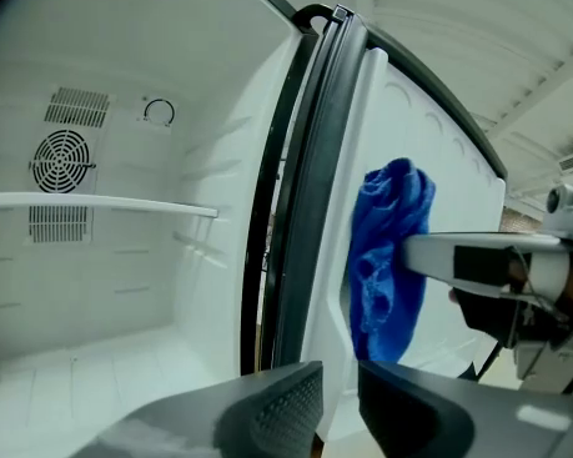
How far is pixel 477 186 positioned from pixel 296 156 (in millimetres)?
295

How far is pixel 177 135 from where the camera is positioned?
0.937ft

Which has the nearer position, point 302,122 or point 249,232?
point 302,122

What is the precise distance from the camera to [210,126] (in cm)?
22.3

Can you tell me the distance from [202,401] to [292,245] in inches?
4.05

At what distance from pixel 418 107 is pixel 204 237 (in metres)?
0.269

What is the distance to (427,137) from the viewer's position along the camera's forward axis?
0.170 meters

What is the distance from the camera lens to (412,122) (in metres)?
0.163

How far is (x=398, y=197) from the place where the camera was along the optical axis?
10.9 cm

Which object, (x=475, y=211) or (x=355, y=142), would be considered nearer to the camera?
(x=355, y=142)

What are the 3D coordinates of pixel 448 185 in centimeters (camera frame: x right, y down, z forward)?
(20.0, -6.7, 18.6)

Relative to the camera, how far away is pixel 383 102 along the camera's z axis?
0.153 meters

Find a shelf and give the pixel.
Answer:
[69,200]

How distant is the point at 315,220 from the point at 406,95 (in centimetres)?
17.2

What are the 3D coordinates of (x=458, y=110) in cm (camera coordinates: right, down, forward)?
(20.5, -16.9, 16.6)

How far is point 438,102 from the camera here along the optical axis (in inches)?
6.52

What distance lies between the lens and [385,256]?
111mm

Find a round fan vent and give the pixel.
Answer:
(60,162)

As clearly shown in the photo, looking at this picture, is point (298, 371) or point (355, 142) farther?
point (355, 142)
